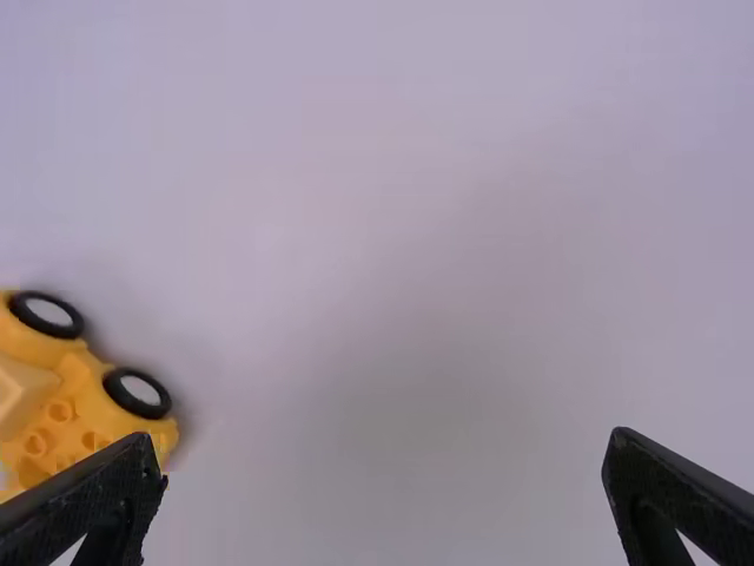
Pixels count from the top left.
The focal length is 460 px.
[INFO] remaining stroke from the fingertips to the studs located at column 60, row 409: 0.065m.
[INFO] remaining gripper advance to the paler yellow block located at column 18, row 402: 0.054m.
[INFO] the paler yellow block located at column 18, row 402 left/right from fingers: Left 0.125m.
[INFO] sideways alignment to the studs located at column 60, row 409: Left 0.121m.
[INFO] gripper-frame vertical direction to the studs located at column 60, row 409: Down.
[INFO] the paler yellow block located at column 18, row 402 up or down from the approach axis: Down.
